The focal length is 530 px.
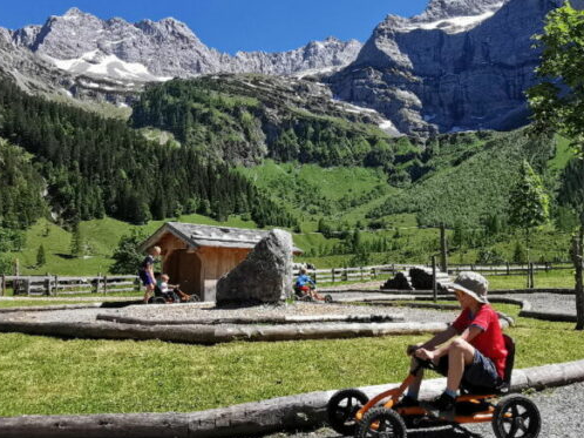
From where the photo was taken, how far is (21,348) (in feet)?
42.8

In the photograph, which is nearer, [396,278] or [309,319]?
[309,319]

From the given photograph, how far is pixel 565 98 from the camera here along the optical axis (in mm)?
17705

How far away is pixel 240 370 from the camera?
10.2 metres

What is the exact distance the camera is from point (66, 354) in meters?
12.2

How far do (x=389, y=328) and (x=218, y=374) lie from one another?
544 centimetres

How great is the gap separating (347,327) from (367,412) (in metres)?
7.38

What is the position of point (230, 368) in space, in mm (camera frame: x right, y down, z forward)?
(-1181, 2895, 10425)

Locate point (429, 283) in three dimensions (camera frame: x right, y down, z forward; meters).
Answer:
(9.48, 4.45, 36.40)

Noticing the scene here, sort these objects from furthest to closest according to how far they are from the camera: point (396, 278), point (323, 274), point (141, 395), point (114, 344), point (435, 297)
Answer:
point (323, 274)
point (396, 278)
point (435, 297)
point (114, 344)
point (141, 395)

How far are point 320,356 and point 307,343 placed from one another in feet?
4.63

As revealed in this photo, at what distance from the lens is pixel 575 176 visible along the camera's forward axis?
2072cm

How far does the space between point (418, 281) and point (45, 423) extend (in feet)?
106

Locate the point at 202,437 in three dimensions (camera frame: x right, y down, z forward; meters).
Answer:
(-1.21, 2.96, 7.32)

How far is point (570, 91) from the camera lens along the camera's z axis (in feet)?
59.5

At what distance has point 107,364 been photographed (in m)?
11.2

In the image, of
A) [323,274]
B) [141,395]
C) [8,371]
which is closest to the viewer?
[141,395]

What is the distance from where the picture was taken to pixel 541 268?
193ft

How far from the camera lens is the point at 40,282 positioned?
41.8 metres

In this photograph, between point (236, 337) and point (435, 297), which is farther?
point (435, 297)

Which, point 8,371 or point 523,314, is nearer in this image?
point 8,371

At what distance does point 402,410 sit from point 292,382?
317cm

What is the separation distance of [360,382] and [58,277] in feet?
124
